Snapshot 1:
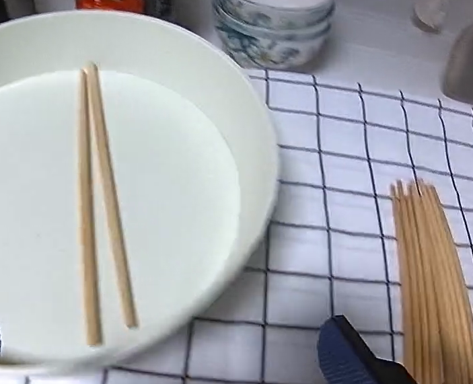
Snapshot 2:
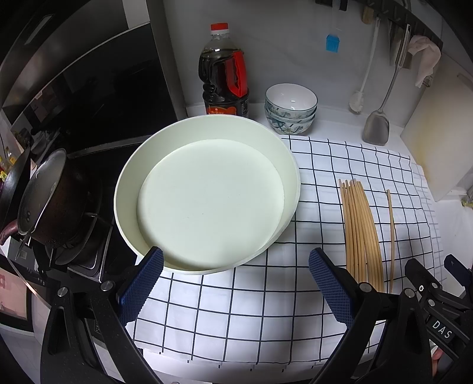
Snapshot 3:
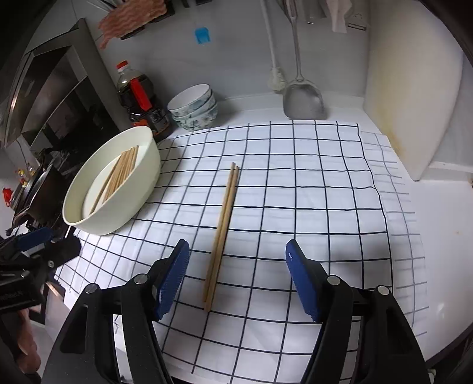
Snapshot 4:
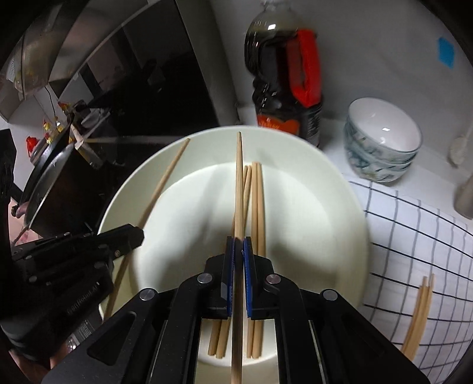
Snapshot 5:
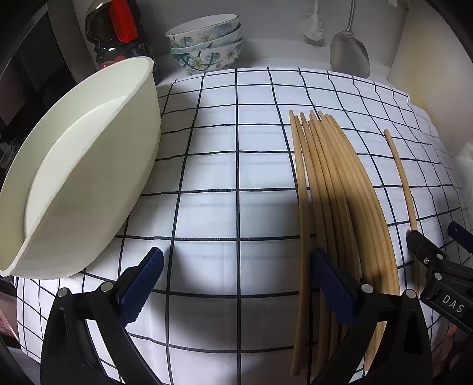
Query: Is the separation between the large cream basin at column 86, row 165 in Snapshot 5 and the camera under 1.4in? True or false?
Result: False
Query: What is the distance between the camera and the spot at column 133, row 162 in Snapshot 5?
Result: Its depth is about 4.3in.
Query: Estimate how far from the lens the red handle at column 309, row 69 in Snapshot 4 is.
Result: Roughly 5.6in.
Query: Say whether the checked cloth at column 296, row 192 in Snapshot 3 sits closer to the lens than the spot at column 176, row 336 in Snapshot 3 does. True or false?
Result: False
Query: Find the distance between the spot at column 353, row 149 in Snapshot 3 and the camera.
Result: About 11.3in.
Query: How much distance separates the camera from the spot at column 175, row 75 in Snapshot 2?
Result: 13.1in, roughly.
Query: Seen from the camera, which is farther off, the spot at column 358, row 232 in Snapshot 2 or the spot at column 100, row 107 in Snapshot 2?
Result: The farther one is the spot at column 100, row 107 in Snapshot 2.
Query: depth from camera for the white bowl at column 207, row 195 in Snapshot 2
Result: Estimated at 11.8in.
